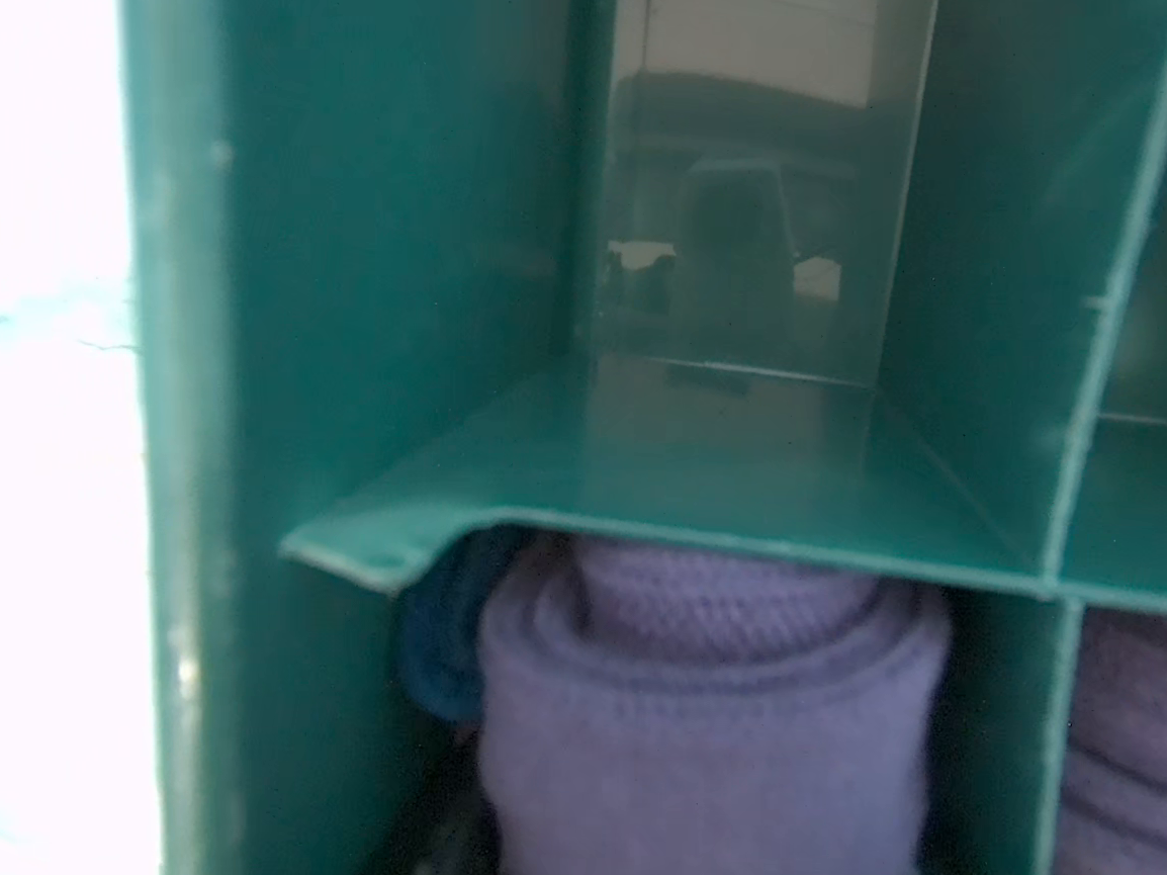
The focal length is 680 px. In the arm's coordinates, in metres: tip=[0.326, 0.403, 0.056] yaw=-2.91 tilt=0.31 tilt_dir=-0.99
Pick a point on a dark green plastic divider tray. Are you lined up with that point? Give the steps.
Dark green plastic divider tray: at (1158, 352)
Going straight down, the gripper lands at: (669, 616)
Offset right in the image: about 0.083 m
Offset up in the image: about 0.050 m
Image right, in the arm's axes = (cos(yaw), sin(yaw)) = (cos(-2.91), sin(-2.91)) = (-0.973, -0.230)
Image up, in the arm's axes = (-sin(yaw), cos(yaw)) = (0.230, -0.973)
Move = offset right * image right + offset up * image up = 0.083 * (-0.973, -0.230) + 0.050 * (0.230, -0.973) = (-0.069, -0.068) m
Goal = tip + move = (0.326, 0.403) + (-0.069, -0.068) = (0.257, 0.335) m
Distance to move = sqrt((-0.069)^2 + (-0.068)^2) = 0.097 m
Lined up (within 0.02 m)? 0.097 >= 0.02, so no
